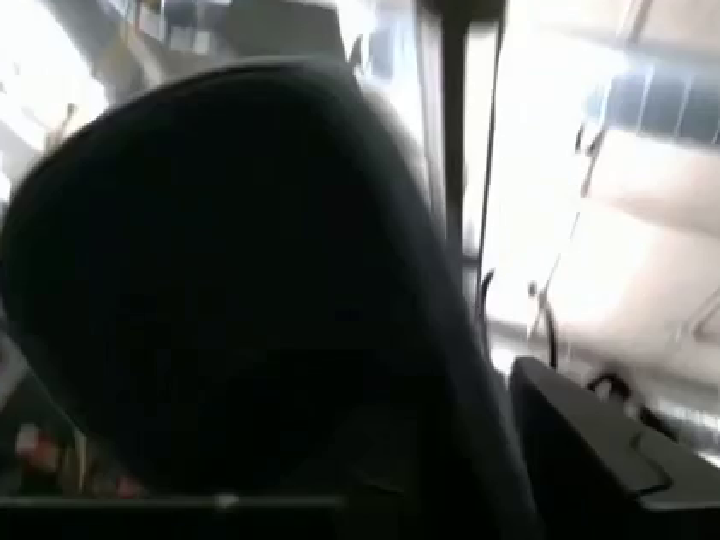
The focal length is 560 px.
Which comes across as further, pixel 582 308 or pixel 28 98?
pixel 582 308

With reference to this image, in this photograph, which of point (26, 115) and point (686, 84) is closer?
point (686, 84)

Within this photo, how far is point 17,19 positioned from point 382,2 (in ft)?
7.164

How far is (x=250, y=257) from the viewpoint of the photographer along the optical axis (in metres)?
0.113

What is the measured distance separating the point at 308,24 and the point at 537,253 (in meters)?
2.123

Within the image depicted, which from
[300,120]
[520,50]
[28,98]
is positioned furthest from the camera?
[28,98]

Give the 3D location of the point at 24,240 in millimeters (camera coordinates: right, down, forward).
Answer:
(-65, -6, 115)

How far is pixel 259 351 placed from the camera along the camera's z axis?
119 millimetres

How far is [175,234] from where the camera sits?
4.47 inches

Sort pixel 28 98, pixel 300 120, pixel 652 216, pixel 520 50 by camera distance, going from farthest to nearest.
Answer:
pixel 28 98
pixel 652 216
pixel 520 50
pixel 300 120

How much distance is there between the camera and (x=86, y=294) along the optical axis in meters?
0.119

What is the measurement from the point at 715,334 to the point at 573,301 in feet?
3.290

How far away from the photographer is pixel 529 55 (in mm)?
2136

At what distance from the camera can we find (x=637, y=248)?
131.13 inches

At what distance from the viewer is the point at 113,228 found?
114 millimetres

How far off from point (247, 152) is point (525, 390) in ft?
0.218

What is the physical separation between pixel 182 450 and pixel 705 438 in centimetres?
494.8

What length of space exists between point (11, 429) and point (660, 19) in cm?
490.1

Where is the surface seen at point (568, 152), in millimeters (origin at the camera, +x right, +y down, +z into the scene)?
(1149, -646, 2951)

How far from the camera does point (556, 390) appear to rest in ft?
0.278

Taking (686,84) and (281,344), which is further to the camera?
(686,84)

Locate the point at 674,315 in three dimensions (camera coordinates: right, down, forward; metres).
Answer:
(2.221, 0.320, 3.679)

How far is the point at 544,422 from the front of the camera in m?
0.084
